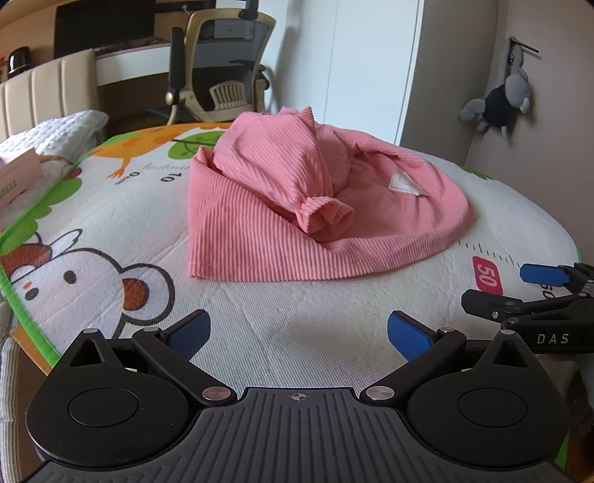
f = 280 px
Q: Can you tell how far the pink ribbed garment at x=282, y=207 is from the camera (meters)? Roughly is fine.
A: 0.24 meters
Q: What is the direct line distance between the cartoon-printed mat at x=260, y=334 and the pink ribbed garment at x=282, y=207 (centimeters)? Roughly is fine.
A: 11 centimeters
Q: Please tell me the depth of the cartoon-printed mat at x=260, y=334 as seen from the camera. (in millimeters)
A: 177 millimeters
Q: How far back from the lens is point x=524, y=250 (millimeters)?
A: 281 millimeters
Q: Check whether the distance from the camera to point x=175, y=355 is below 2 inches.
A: Nope
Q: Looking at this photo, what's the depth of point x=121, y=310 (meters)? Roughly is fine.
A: 0.18 meters
